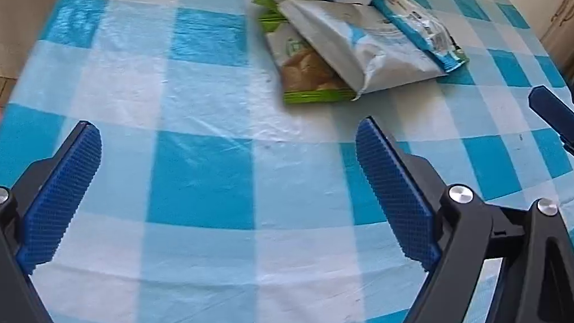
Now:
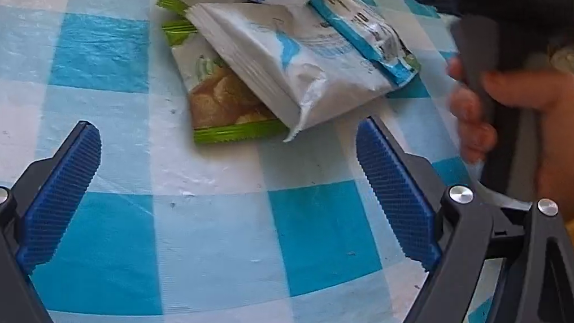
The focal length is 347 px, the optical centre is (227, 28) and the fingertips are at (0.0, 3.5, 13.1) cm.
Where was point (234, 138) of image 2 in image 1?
[315, 100]
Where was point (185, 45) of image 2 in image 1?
[276, 32]
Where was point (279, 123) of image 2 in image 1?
[349, 88]
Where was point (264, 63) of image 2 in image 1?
[338, 42]
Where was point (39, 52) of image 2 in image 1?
[159, 35]
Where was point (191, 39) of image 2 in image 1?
[281, 27]
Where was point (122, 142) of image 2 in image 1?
[228, 101]
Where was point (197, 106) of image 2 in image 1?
[287, 75]
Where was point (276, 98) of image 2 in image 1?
[347, 68]
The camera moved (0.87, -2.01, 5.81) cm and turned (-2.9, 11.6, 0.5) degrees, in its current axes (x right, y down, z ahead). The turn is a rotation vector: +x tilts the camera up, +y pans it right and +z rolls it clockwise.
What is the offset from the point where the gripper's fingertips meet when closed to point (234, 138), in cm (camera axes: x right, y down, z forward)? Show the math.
Match in image 1: (315, 100)
Lens distortion: small
Without the rotation = (315, 100) rotated by (2.9, -11.6, -0.5) degrees = (243, 80)
Parallax in y = 80 - 138 = -58 px
Pixels from centre = 80 - 28 = 52 px
Depth = (focal length * move down - pixels from centre * move ahead) / parallax = (347 * (-2.01) - 52 * 5.81) / (-58) = (-697.47 - 302.12) / (-58) = -999.59 / (-58) = 17.2 cm
Right of the camera: about 0.4 cm
Down from the camera: about 5.6 cm
Offset = (right, down, depth) - fingertips = (0.4, 5.6, 17.2) - (0.0, 3.5, 13.1) = (0.4, 2.1, 4.1) cm
Would closing now pinch that exact spot? no
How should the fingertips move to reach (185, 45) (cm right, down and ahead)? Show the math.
Match in image 1: (276, 32)
Lens distortion: small
Without the rotation = (276, 32) rotated by (2.9, -11.6, -0.5) degrees = (205, 14)
Parallax in y = 14 - 45 = -31 px
Pixels from centre = 14 - 28 = -14 px
Depth = (focal length * move down - pixels from centre * move ahead) / parallax = (347 * (-2.01) - (-14) * 5.81) / (-31) = (-697.47 - (-81.34)) / (-31) = -616.13 / (-31) = 19.9 cm
Right of the camera = (x - centre x) * depth / focal length = (185 - 227) * 19.9 / 347 = -2.4 cm
Down from the camera = (y - centre y) * depth / focal length = (45 - 28) * 19.9 / 347 = 1.0 cm
Offset = (right, down, depth) - fingertips = (-2.4, 1.0, 19.9) - (0.0, 3.5, 13.1) = (-2.4, -2.5, 6.8) cm
Would closing now pinch that exact spot? no
